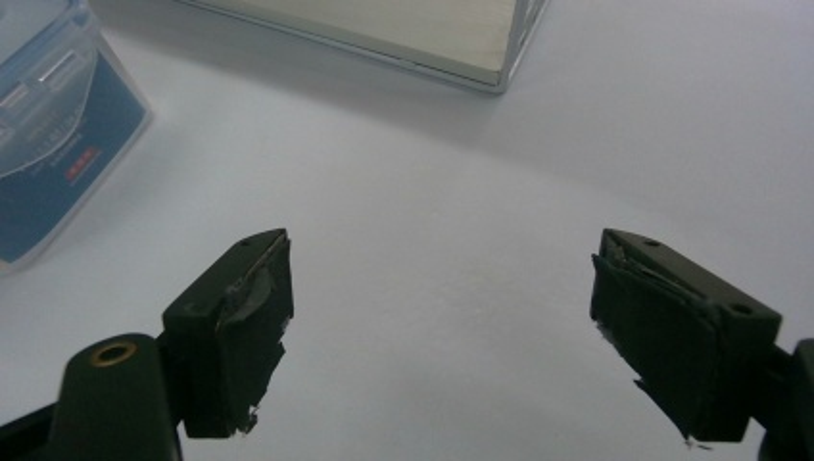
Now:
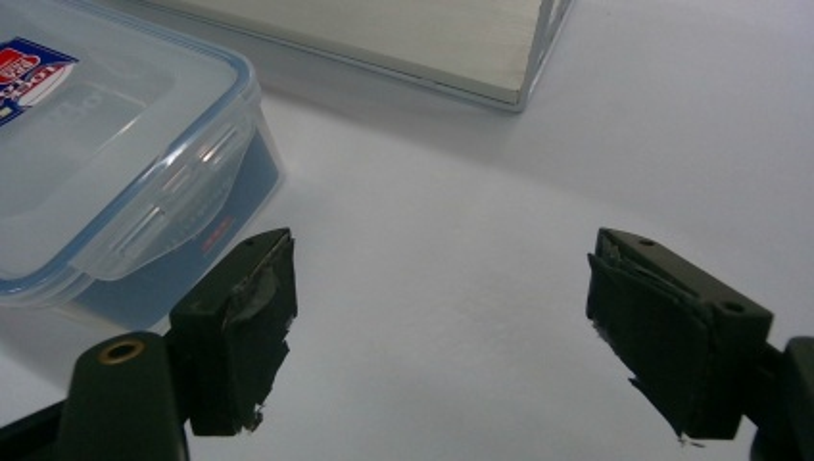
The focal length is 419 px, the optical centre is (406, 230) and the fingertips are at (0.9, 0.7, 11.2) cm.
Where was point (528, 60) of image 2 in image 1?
[509, 40]
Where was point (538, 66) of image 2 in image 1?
[520, 46]
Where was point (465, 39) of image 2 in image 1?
[445, 18]
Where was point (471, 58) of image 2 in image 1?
[450, 38]
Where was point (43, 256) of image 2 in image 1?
out of view
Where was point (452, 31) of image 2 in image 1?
[431, 10]
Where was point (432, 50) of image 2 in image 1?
[411, 30]
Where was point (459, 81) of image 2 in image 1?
[439, 62]
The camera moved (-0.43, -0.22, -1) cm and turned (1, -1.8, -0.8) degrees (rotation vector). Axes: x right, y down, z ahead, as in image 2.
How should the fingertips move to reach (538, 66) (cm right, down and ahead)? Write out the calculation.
In image 1: (520, 46)
Lens distortion: small
With the camera's turn undone = (520, 46) rotated by (-1, 1.8, 0.8) degrees = (536, 55)
Parallax in y = 55 - 66 = -11 px
Pixels from centre = 55 - 230 = -175 px
Depth = (focal length * move down - pixels from centre * move ahead) / parallax = (419 * (-0.22) - (-175) * (-1)) / (-11) = (-92.18 - 175) / (-11) = -267.18 / (-11) = 24.3 cm
Right of the camera = (x - centre x) * depth / focal length = (538 - 406) * 24.3 / 419 = 7.7 cm
Down from the camera = (y - centre y) * depth / focal length = (66 - 230) * 24.3 / 419 = -9.5 cm
From the fingertips = (right, down, depth) - fingertips = (7.7, -9.5, 24.3) - (0.9, 0.7, 11.2) = (6.8, -10.2, 13.1) cm
Between the fingers? no
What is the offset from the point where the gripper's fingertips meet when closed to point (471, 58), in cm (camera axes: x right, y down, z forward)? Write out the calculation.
In image 1: (450, 38)
Lens distortion: small
With the camera's turn undone = (450, 38) rotated by (-1, 1.8, 0.8) degrees = (466, 47)
Parallax in y = 47 - 58 = -11 px
Pixels from centre = 47 - 230 = -183 px
Depth = (focal length * move down - pixels from centre * move ahead) / parallax = (419 * (-0.22) - (-183) * (-1)) / (-11) = (-92.18 - 183) / (-11) = -275.18 / (-11) = 25.0 cm
Right of the camera = (x - centre x) * depth / focal length = (471 - 406) * 25.0 / 419 = 3.9 cm
Down from the camera = (y - centre y) * depth / focal length = (58 - 230) * 25.0 / 419 = -10.3 cm
From the fingertips = (right, down, depth) - fingertips = (3.9, -10.3, 25.0) - (0.9, 0.7, 11.2) = (3.0, -11.0, 13.8) cm
Between the fingers? no
